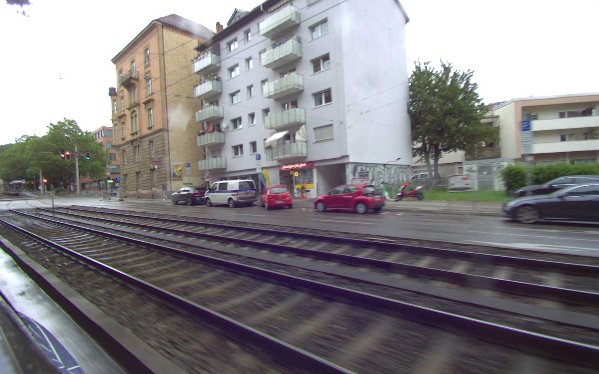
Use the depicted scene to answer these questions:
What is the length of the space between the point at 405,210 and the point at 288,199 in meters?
7.11

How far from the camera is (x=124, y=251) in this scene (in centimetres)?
1080

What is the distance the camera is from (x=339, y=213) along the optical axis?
16235 millimetres

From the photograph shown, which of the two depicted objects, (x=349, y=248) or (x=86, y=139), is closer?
(x=349, y=248)

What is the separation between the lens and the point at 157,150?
36.4m

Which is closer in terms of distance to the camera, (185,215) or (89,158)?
(185,215)

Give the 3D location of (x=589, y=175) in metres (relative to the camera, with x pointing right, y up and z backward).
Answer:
(17.14, 0.57, -18.13)

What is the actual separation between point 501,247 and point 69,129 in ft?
293

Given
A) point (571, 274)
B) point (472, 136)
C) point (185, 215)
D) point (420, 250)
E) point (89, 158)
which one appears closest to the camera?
point (571, 274)

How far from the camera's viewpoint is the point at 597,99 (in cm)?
3574

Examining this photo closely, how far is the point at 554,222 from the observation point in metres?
10.3

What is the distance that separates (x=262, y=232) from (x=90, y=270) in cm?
677

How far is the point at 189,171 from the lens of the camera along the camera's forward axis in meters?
37.7

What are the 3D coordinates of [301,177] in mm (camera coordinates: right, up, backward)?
(612, 722, -27015)

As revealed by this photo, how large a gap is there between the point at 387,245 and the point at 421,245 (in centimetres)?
98

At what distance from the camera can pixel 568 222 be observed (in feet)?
33.1

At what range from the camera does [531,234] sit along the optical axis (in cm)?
1062

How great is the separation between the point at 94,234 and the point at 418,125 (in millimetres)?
29383

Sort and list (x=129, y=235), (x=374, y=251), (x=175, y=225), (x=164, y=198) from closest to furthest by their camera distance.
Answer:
(x=374, y=251)
(x=129, y=235)
(x=175, y=225)
(x=164, y=198)

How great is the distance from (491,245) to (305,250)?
17.7 ft

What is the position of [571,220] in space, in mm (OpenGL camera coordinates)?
(8926, -1079, -10049)

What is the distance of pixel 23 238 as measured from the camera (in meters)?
17.0
